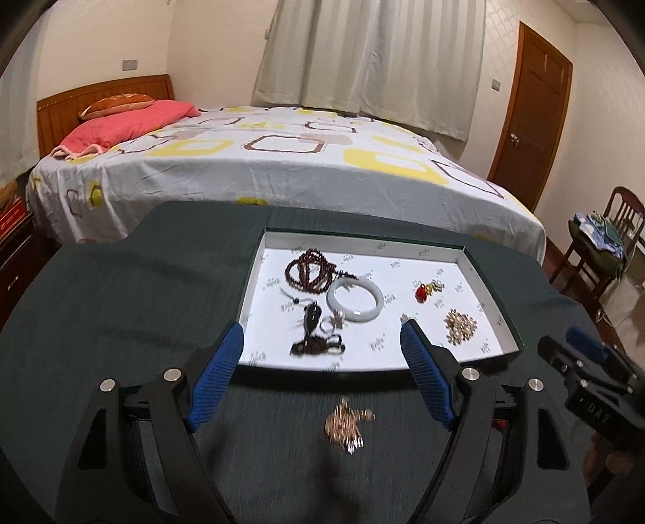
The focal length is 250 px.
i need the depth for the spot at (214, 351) Approximately 88 millimetres
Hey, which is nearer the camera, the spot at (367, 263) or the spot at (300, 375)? The spot at (300, 375)
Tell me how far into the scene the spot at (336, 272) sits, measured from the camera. Approximately 318 millimetres
